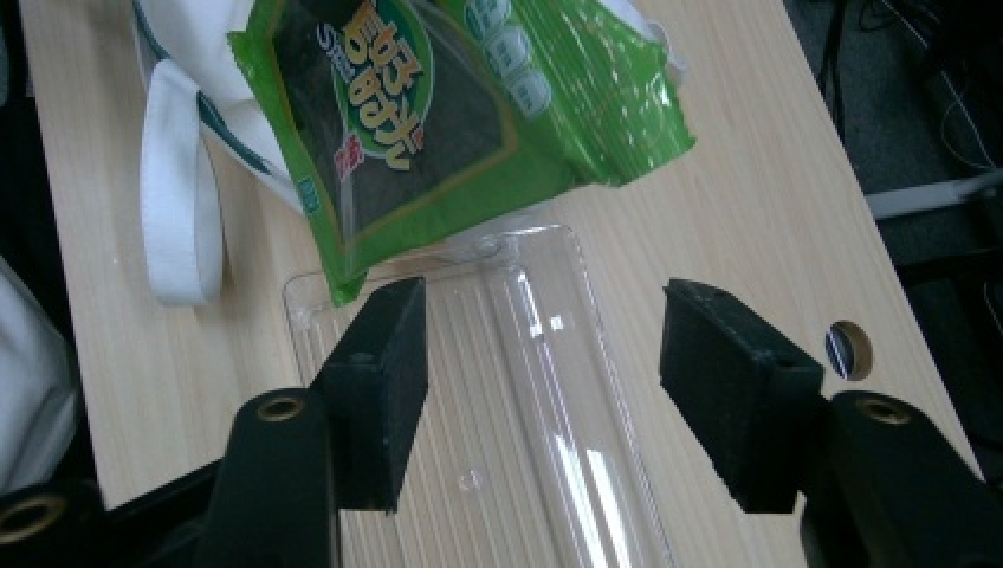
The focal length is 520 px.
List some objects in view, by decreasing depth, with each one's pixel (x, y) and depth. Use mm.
- clear plastic tray: [523, 453]; 328 mm
- white fabric bag: [199, 207]; 301 mm
- green snack bag: [398, 126]; 143 mm

